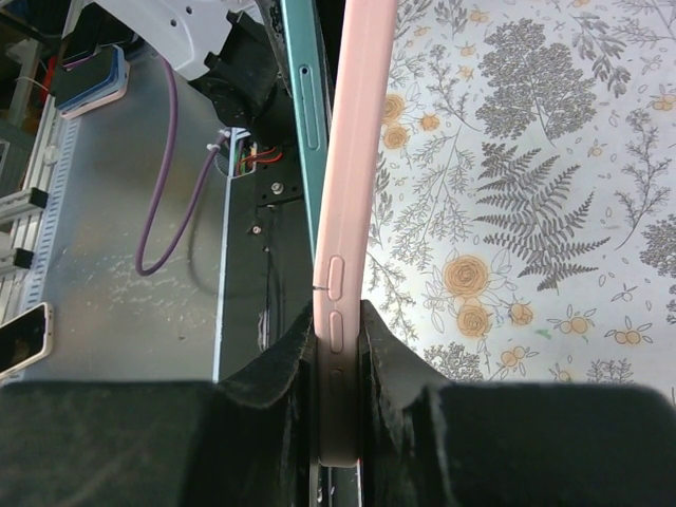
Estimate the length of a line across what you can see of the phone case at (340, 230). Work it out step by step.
True size: about 1.2 cm
Opposite edges: (319, 229), (367, 233)
Apparent size = sqrt((367 - 319)^2 + (233 - 229)^2) = 48 px
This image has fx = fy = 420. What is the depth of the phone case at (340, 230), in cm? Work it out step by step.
Depth = focal length * true size / apparent size = 420 * 1.2 / 48 = 10.5 cm
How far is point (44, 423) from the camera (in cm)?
3.2
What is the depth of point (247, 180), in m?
0.516
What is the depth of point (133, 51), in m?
0.723
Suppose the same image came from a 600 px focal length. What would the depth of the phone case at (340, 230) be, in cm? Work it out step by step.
Depth = focal length * true size / apparent size = 600 * 1.2 / 48 = 15.0 cm
